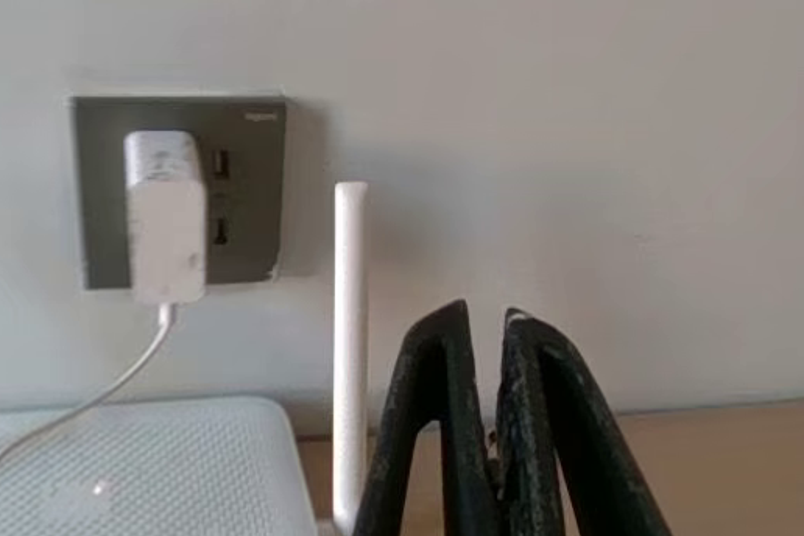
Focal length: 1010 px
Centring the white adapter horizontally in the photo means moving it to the right.
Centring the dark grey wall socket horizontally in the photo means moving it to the right.
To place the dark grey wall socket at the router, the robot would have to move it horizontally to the left in the image.
